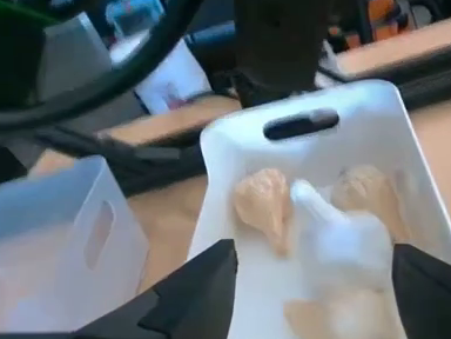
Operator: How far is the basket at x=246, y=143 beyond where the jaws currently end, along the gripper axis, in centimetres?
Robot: about 19.0 centimetres
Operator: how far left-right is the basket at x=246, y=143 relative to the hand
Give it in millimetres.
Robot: left: 39 millimetres
